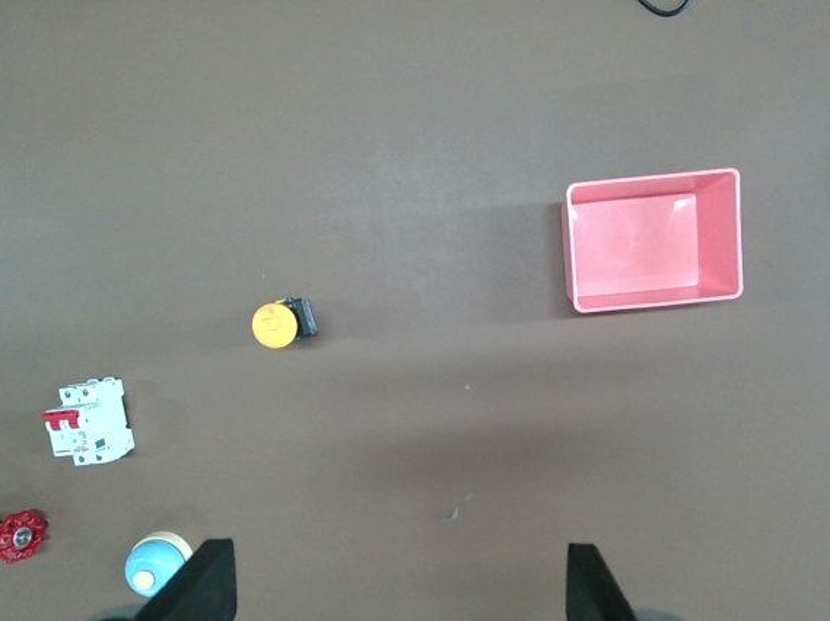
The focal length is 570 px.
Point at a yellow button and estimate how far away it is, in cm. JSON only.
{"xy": [273, 321], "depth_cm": 48.2}
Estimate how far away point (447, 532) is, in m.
0.588
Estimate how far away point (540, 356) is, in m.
0.560
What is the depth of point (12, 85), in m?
0.535
